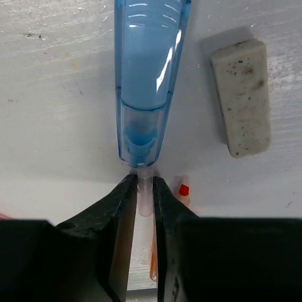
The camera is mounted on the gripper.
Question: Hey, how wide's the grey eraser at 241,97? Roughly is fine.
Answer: approx. 2cm

